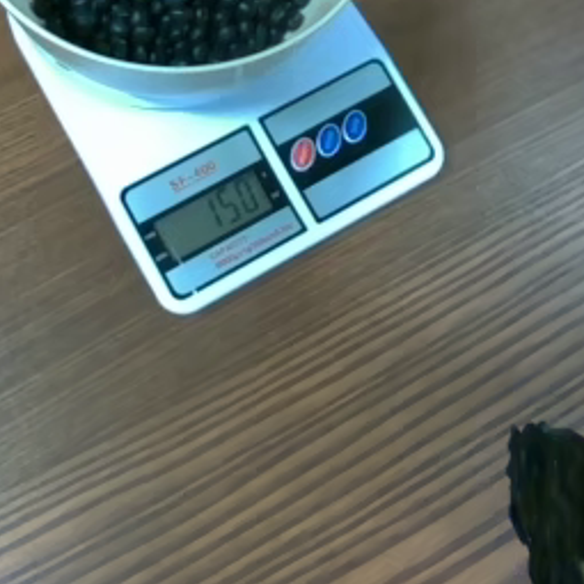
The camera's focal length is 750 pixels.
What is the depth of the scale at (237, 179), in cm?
35.7
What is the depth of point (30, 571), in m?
0.305
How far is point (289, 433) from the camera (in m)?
0.325
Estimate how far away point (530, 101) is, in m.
0.375
